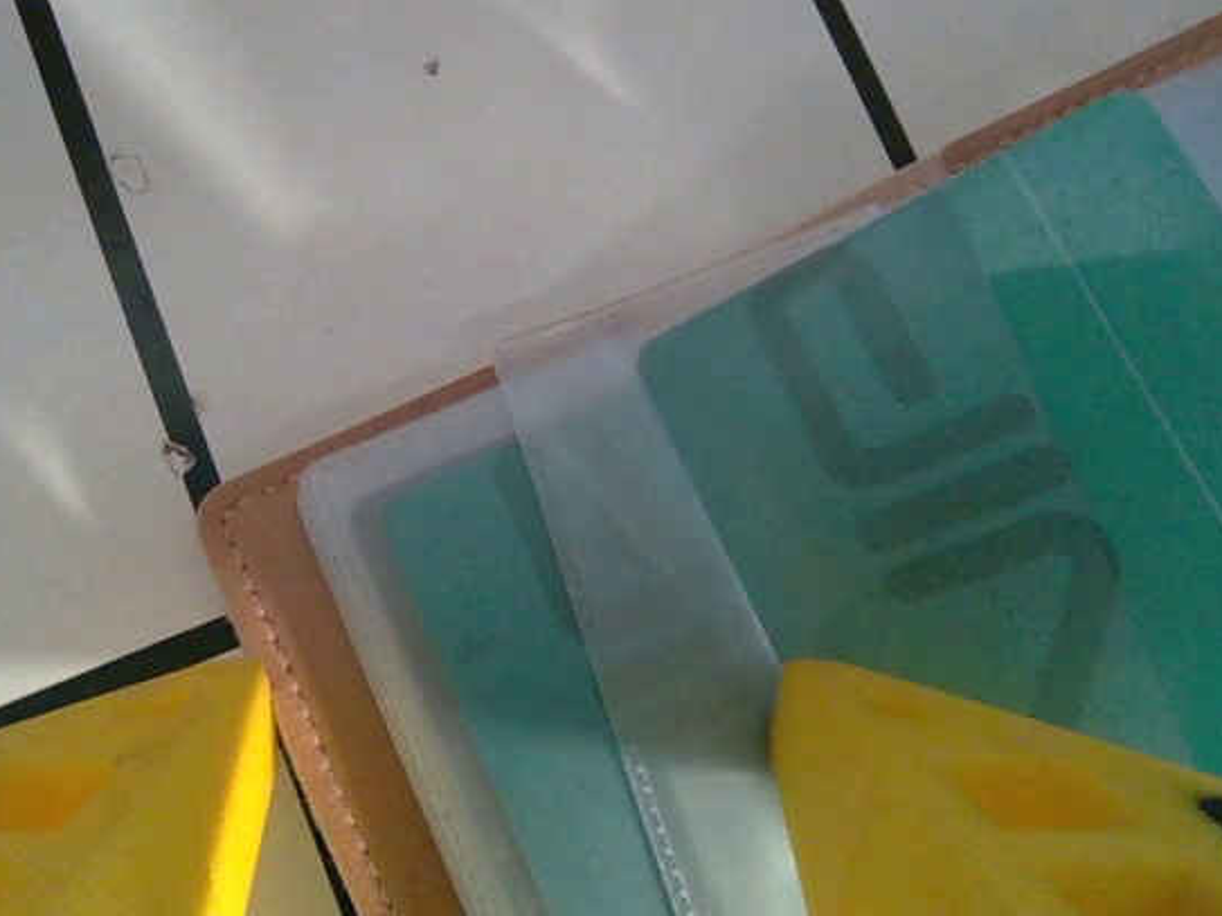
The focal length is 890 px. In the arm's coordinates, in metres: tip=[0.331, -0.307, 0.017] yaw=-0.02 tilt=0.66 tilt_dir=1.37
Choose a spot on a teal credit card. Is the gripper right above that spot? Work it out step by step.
Teal credit card: at (962, 401)
Where the gripper would land: (522, 705)
Error right in the picture ≈ 0.049 m
Error up in the picture ≈ 0.032 m
Picture right, in the arm's axes = (cos(yaw), sin(yaw)) = (cos(-0.02), sin(-0.02)) = (1.000, -0.020)
Picture up, in the arm's axes = (-sin(yaw), cos(yaw)) = (0.020, 1.000)
Move = error right × picture right + error up × picture up = 0.049 × (1.000, -0.020) + 0.032 × (0.020, 1.000) = (0.050, 0.031) m
Target = tip + move = (0.331, -0.307) + (0.050, 0.031) = (0.381, -0.276) m
Length of the move = √(0.050² + 0.031²) = 0.059 m
Lined up (within 0.02 m)? 0.059 ≥ 0.02, so no
